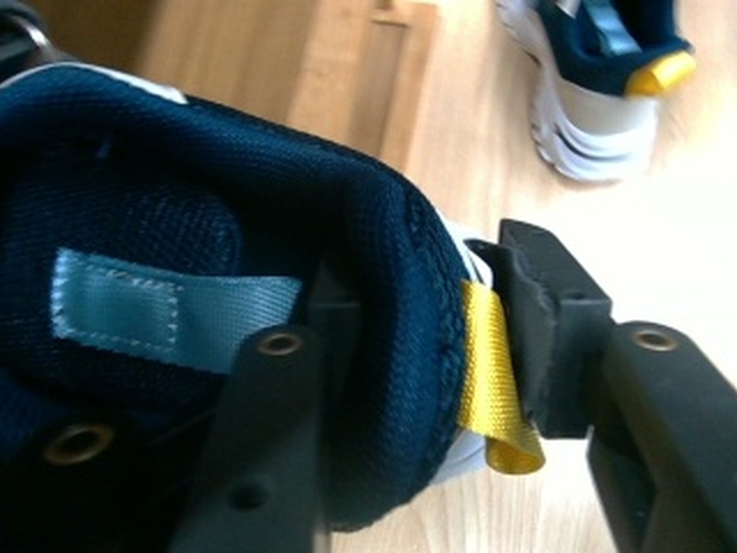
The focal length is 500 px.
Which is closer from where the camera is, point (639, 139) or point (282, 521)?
point (282, 521)

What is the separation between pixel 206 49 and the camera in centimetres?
19.5

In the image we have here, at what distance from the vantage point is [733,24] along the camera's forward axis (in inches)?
14.32

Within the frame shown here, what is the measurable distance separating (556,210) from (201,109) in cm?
30.8

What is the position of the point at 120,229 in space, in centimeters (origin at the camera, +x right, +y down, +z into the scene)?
(-4.9, -0.9, 10.4)

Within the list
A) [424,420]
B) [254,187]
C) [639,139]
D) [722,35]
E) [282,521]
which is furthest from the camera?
[722,35]

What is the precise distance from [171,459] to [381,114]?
1.145 ft

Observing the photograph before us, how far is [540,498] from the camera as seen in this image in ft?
1.055

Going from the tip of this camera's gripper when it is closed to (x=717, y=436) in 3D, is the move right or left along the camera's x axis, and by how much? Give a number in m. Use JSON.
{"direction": "right", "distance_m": 0.027}

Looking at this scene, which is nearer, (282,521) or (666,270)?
(282,521)

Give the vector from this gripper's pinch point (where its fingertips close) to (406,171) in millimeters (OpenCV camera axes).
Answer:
(16, -74, 268)

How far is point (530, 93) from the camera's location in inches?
14.74

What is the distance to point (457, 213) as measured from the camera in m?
0.364

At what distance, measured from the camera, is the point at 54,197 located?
105 millimetres

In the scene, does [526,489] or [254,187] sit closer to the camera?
[254,187]

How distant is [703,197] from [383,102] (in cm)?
24.6

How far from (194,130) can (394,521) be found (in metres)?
0.304

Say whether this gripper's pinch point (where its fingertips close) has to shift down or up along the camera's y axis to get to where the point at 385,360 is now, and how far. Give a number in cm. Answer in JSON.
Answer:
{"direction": "down", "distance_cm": 1.8}

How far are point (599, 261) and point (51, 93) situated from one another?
33.5cm

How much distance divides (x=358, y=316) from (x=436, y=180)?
0.303 m

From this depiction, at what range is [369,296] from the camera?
0.086m

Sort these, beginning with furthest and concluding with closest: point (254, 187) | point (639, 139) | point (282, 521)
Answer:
point (639, 139), point (254, 187), point (282, 521)

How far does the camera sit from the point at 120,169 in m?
0.105

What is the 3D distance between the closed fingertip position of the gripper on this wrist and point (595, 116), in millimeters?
255

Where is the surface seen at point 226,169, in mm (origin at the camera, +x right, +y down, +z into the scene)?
(-28, -21, 101)

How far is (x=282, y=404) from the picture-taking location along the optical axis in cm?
6.6

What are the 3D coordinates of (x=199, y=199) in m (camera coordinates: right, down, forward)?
(-0.034, -0.016, 0.105)
